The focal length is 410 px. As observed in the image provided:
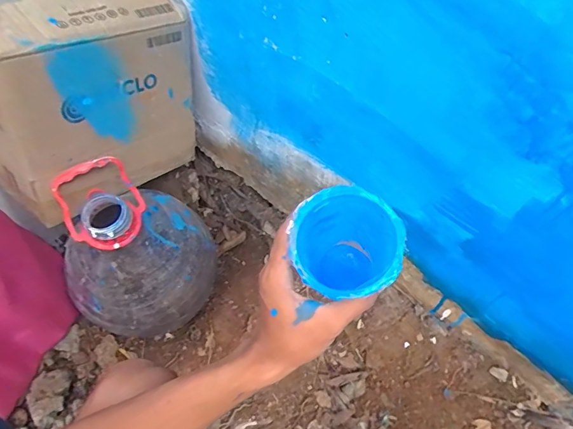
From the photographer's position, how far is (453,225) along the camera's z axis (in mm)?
537

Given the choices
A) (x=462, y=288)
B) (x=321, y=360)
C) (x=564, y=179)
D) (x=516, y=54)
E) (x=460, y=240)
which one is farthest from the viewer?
(x=321, y=360)

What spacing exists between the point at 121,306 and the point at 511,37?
1.916ft

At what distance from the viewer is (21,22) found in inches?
18.35

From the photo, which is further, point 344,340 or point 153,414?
point 344,340

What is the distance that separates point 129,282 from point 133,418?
0.903 feet

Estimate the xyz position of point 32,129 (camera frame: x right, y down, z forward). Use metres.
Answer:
(-0.344, -0.115, 0.562)

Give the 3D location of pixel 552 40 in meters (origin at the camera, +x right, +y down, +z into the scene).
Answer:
(0.202, -0.132, 0.315)

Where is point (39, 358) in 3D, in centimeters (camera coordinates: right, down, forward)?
(-42.2, 24.6, 70.6)

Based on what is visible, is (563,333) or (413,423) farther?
(413,423)

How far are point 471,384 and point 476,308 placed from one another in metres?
0.146

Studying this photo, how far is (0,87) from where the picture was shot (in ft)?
1.595

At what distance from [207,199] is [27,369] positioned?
469mm

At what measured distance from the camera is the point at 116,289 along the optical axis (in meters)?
0.606

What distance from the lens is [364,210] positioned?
14.68 inches

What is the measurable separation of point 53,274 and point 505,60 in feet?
2.148

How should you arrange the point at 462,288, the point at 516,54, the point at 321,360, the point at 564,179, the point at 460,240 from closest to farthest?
1. the point at 516,54
2. the point at 564,179
3. the point at 460,240
4. the point at 462,288
5. the point at 321,360

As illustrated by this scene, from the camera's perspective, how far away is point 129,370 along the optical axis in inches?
17.27

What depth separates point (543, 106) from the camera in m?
0.354

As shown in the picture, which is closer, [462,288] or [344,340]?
[462,288]

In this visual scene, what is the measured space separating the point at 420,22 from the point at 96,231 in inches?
17.63

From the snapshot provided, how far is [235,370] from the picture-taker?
35.9 cm

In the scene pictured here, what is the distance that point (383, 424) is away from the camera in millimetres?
654
